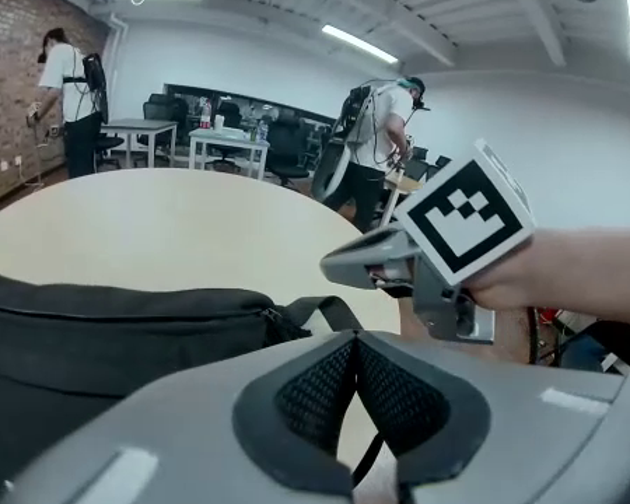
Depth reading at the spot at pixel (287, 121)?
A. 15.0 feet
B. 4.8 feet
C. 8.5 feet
C. 8.5 feet
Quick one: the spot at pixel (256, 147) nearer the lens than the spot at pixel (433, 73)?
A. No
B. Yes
B. Yes
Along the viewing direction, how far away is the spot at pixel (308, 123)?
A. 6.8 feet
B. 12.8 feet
B. 12.8 feet
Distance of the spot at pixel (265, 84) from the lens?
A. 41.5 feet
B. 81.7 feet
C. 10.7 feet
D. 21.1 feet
C. 10.7 feet
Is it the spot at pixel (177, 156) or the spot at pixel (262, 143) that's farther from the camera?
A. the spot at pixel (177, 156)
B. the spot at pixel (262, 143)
A. the spot at pixel (177, 156)
